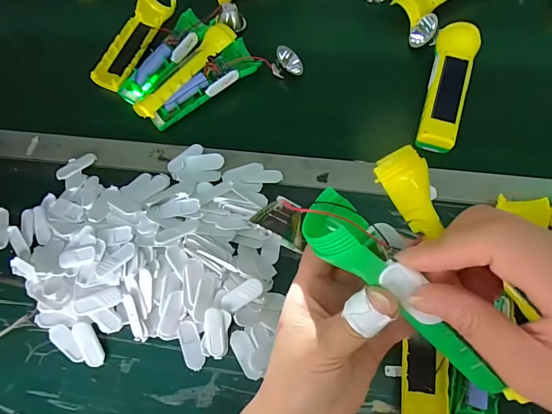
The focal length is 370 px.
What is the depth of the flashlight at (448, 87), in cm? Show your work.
Endpoints: (463, 22), (430, 151)
Actual size ≈ 16.4 cm
Apparent size = √((463 - 430)² + (151 - 22)²) = 133 px
Depth = focal length · actual size / apparent size = 370 · 16.4 / 133 = 45.6 cm
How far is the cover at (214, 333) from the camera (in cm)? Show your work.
Endpoints: (214, 308), (215, 359)
Actual size ≈ 5.2 cm
Apparent size = √((215 - 214)² + (359 - 308)²) = 51 px
Depth = focal length · actual size / apparent size = 370 · 5.2 / 51 = 37.7 cm
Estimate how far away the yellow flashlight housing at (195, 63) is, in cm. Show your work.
Endpoints: (137, 114), (229, 27)
Actual size ≈ 16.9 cm
Apparent size = √((229 - 137)² + (114 - 27)²) = 127 px
Depth = focal length · actual size / apparent size = 370 · 16.9 / 127 = 49.2 cm
